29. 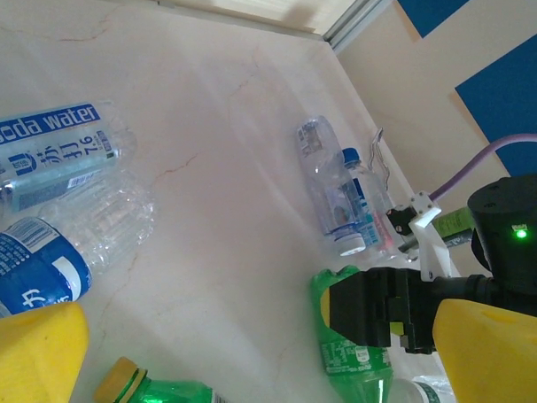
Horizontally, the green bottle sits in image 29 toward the right.
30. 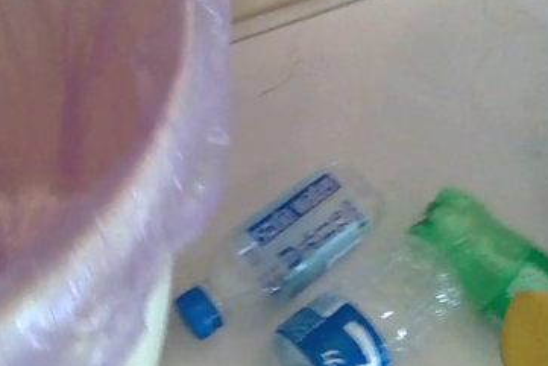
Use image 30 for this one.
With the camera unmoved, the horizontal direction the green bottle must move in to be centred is left.
